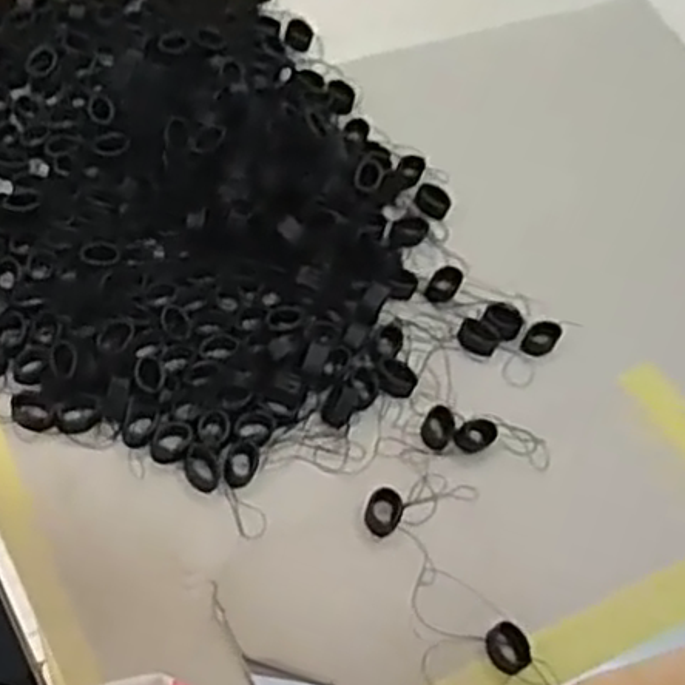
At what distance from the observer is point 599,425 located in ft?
1.637

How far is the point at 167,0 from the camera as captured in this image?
0.623m

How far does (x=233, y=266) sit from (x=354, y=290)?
62 millimetres

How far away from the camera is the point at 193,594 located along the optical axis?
392 mm

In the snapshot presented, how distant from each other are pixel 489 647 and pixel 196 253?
0.771 ft

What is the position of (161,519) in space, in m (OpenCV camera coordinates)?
(-0.080, 0.078, 0.413)

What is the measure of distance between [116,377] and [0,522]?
84 mm

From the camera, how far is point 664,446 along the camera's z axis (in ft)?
1.647

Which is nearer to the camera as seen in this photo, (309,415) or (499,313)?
(309,415)

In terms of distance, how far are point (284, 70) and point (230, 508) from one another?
0.295m

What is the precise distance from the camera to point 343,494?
0.435 meters

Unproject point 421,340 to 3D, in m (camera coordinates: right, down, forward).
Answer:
(0.038, 0.002, 0.510)

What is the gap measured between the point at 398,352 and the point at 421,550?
11.0 cm

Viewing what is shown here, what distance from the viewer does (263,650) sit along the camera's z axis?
1.252 feet

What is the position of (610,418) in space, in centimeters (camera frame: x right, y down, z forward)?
(12.8, 4.1, 50.4)

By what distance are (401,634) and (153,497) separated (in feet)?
0.404

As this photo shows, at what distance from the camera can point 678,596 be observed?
449 millimetres

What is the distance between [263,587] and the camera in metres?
0.401

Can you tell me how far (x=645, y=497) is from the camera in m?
0.475
